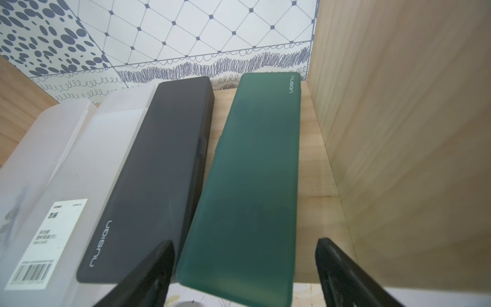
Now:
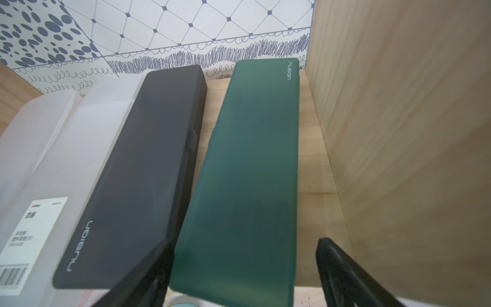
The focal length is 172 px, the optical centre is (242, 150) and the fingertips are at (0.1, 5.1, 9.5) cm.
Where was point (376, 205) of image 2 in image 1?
[374, 204]
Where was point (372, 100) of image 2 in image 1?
[369, 111]
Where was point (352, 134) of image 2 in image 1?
[351, 141]
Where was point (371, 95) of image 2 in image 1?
[368, 106]
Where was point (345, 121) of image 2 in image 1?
[345, 129]
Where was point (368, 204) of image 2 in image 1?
[368, 204]
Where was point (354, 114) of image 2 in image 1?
[353, 123]
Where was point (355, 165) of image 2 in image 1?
[355, 168]
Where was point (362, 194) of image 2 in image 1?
[361, 194]
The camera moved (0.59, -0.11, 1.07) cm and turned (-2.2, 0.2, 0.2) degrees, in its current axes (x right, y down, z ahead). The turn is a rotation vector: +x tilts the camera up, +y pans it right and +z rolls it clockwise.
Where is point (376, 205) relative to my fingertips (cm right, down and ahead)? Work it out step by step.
Match in image 1: (374, 204)
Lens distortion: small
With the camera's turn undone = (374, 204) rotated by (2.2, -0.2, -0.2) degrees = (372, 196)
Disparity in y = 196 - 205 = -9 px, too small to triangulate
Depth by eye ≈ 8.5 cm
Right of the camera ≈ 6.6 cm
Down from the camera ≈ 2.5 cm
From the fingertips = (right, down, depth) - fingertips = (6.6, 2.5, 8.5) - (0.1, 5.1, 9.5) = (6.5, -2.6, -1.0) cm
Between the fingers? no
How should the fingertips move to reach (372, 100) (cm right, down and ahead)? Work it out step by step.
Match in image 1: (369, 111)
Lens distortion: small
With the camera's turn undone = (369, 111) rotated by (2.2, -0.2, -0.2) degrees = (369, 104)
Disparity in y = 104 - 100 = 4 px, too small to triangulate
Depth by eye ≈ 8.2 cm
Right of the camera ≈ 6.2 cm
Down from the camera ≈ -2.2 cm
From the fingertips = (right, down, depth) - fingertips = (6.2, -2.2, 8.2) - (0.1, 5.1, 9.5) = (6.1, -7.3, -1.3) cm
Between the fingers? no
